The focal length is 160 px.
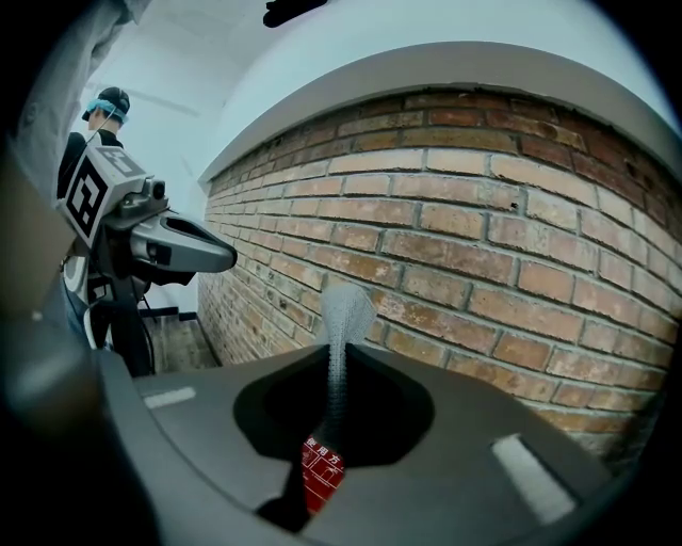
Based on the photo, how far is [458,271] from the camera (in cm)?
23.0

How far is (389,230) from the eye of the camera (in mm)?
299

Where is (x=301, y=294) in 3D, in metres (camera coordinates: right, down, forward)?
(-0.109, 0.075, 0.430)

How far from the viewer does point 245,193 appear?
68.4 cm

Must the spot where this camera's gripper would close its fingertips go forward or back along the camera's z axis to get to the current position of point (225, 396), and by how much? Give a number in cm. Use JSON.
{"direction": "back", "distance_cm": 6.9}

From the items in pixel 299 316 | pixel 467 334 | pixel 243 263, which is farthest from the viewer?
pixel 243 263

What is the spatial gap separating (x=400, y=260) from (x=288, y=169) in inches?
18.99

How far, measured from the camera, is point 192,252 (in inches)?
4.63

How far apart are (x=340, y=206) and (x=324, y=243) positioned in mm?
98

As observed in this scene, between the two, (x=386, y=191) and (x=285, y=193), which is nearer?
(x=386, y=191)

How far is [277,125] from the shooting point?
432 millimetres

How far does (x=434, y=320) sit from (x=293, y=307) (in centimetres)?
35.9

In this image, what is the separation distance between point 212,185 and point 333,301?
1865 millimetres

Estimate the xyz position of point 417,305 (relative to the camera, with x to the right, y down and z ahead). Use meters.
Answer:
(0.136, 0.068, 0.267)

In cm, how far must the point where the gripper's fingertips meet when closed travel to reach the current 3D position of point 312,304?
30.7

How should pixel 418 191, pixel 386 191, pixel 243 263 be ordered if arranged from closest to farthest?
pixel 418 191, pixel 386 191, pixel 243 263

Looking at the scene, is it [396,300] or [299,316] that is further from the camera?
[299,316]

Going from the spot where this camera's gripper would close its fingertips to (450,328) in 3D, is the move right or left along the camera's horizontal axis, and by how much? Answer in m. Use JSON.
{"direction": "right", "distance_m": 0.193}

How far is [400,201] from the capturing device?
0.289 metres

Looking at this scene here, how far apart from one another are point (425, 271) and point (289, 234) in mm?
384

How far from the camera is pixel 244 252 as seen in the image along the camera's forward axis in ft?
2.118

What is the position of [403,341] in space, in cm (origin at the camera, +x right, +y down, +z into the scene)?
(11.8, 14.0, 27.6)

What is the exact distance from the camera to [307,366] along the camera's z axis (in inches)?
2.93

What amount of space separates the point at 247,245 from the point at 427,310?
26.95 inches

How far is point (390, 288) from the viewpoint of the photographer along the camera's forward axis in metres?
0.296

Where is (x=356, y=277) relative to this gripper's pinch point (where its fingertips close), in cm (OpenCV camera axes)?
(4.0, -3.1, 23.1)

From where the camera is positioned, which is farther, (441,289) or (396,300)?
(396,300)
